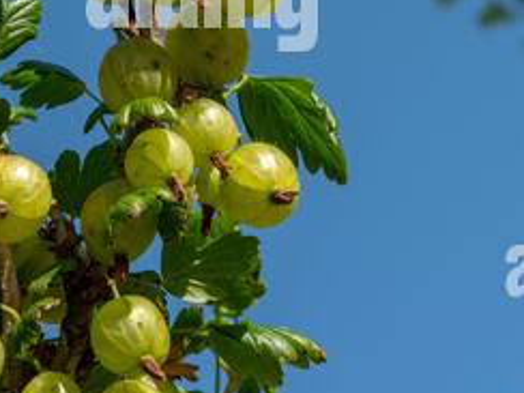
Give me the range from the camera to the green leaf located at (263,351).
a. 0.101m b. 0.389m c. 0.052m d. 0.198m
b
